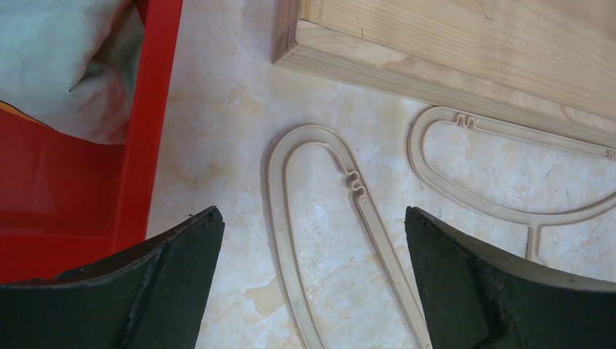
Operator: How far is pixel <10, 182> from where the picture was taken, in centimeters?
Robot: About 18 centimeters
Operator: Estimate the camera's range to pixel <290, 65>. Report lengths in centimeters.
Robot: About 24 centimeters
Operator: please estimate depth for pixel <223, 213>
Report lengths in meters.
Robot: About 0.24 meters
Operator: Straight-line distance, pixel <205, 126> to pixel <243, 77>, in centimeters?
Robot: About 5 centimeters
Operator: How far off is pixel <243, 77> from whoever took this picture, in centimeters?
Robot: About 24 centimeters
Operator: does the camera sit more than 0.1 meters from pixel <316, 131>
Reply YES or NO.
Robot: YES
